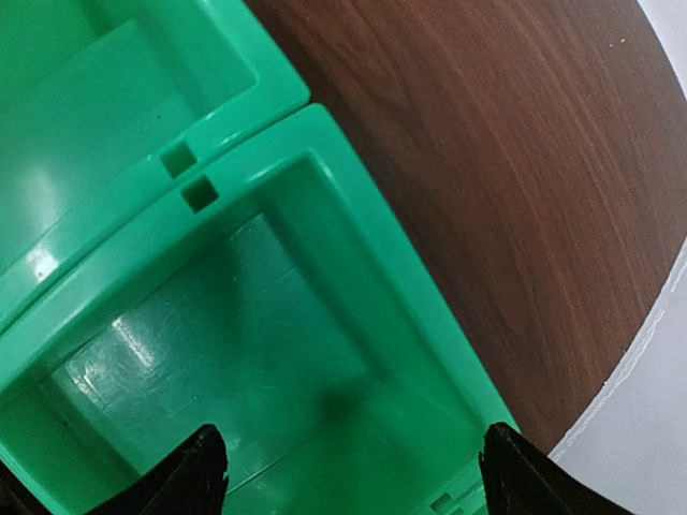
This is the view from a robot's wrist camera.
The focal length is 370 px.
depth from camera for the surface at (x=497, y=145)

Around 19.6 cm.

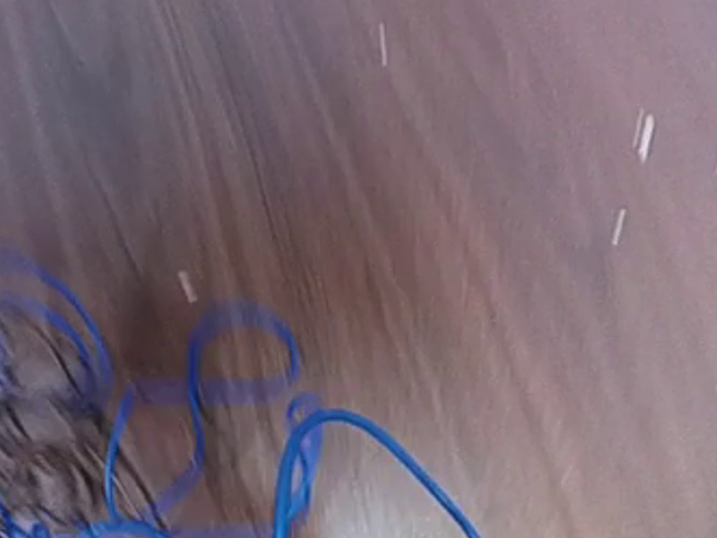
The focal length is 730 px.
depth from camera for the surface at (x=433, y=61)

Around 36.1 cm.

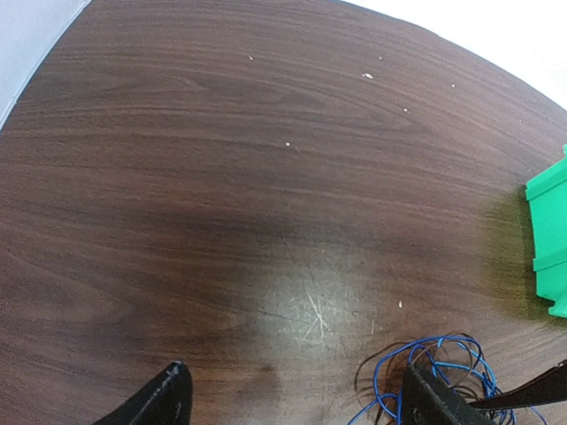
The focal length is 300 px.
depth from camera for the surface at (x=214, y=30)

Around 28.6 cm.

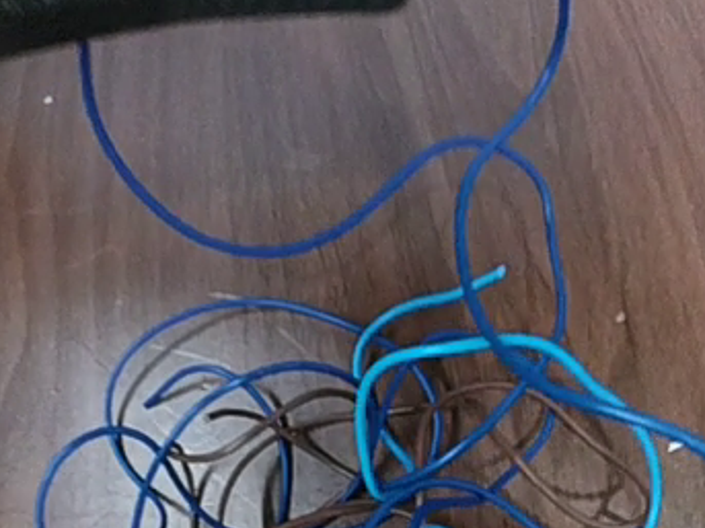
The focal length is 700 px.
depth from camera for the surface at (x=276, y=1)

Around 9.5 cm.

